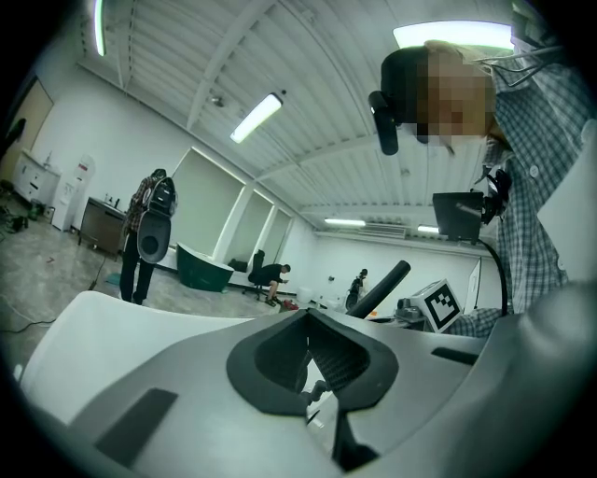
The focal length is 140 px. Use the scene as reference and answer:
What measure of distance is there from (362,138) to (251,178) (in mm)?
2858

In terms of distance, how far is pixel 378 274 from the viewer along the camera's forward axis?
3.80 meters

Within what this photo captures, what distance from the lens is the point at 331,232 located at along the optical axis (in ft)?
15.86

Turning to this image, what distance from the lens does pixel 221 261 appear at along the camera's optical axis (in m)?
3.16

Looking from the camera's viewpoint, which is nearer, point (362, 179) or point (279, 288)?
point (362, 179)

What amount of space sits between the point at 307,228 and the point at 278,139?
10.456 feet

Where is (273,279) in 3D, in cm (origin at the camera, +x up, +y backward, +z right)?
(-100.3, -328.1, -68.0)

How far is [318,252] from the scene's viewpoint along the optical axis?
5.16 meters

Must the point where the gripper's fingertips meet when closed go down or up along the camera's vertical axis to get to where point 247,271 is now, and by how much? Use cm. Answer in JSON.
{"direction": "down", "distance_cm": 84.7}

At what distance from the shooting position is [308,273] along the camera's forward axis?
5.12 metres

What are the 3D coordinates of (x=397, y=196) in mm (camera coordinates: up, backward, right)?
(856, -2498, 1965)

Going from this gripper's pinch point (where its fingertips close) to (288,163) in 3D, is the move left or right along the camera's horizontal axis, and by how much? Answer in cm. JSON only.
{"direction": "left", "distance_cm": 26.9}

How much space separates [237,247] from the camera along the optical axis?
3.44 meters

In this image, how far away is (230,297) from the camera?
8.557 ft

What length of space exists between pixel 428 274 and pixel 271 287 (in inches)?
163.13

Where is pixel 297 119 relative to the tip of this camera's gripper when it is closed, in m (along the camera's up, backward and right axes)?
(1.809, -1.613, -0.080)

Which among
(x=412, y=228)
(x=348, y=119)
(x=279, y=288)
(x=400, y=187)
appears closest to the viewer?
(x=348, y=119)

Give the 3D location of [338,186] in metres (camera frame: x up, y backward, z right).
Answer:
(1.147, -2.943, 0.798)

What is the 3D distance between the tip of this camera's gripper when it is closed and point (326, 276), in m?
4.82

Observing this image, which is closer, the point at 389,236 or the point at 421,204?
the point at 421,204

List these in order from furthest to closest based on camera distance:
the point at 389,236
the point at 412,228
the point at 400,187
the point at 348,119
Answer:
the point at 389,236 > the point at 412,228 > the point at 400,187 > the point at 348,119

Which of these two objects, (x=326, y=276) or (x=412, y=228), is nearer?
(x=412, y=228)

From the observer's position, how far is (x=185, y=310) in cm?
142.0

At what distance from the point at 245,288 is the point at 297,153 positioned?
347.4 cm

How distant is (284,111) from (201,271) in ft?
9.83

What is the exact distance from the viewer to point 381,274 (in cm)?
375.8

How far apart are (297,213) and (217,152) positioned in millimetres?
2878
